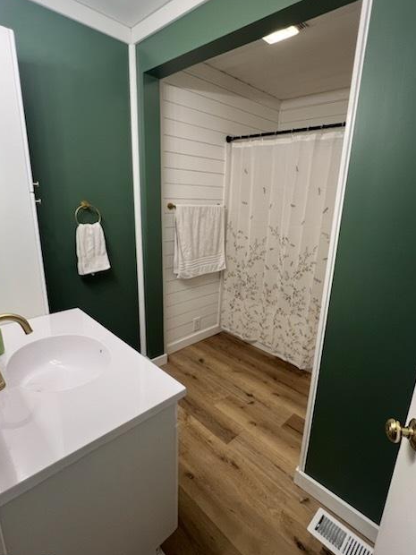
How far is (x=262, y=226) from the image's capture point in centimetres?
252

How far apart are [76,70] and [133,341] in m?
1.86

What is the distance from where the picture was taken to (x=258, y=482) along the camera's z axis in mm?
1486

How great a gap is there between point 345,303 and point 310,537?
1.05 m

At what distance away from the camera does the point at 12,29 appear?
1380 mm

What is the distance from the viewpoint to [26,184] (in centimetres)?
142

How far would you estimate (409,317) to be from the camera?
0.99 meters

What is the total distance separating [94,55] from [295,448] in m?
2.64

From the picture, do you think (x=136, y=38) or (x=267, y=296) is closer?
(x=136, y=38)

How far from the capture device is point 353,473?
1.26 metres

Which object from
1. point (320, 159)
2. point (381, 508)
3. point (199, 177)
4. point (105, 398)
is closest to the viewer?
point (105, 398)

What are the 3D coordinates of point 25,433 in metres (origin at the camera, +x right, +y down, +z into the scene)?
(-0.47, 0.40, 0.75)

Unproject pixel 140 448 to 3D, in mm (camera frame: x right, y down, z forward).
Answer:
(-201, 509, 856)

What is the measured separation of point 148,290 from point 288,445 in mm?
1432

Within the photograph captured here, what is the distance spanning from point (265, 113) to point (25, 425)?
3043 millimetres

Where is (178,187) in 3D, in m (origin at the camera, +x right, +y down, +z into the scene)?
(-0.24, -0.74, 2.36)

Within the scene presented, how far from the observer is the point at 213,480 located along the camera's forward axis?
4.90ft

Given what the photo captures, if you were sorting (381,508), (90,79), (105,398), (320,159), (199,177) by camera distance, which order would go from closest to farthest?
(105,398) → (381,508) → (90,79) → (320,159) → (199,177)

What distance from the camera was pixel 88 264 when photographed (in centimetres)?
190

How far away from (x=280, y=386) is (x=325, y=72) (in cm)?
248

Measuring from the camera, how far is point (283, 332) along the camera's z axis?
251 centimetres

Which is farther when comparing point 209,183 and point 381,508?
point 209,183

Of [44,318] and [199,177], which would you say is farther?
[199,177]
